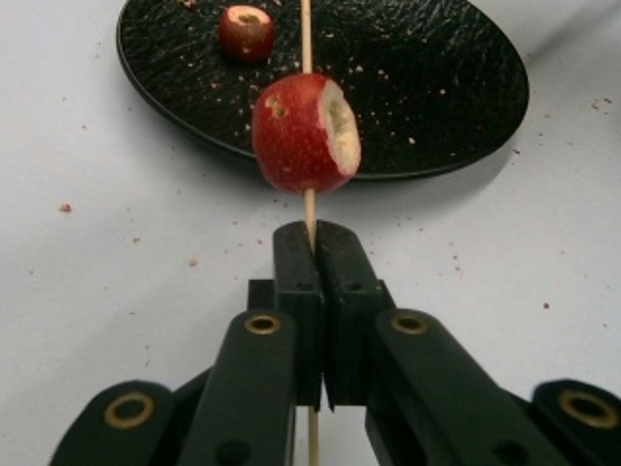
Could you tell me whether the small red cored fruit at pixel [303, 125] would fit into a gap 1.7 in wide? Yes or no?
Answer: yes
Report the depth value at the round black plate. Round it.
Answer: 9 in
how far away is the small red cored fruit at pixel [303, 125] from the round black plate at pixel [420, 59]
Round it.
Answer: 7 in
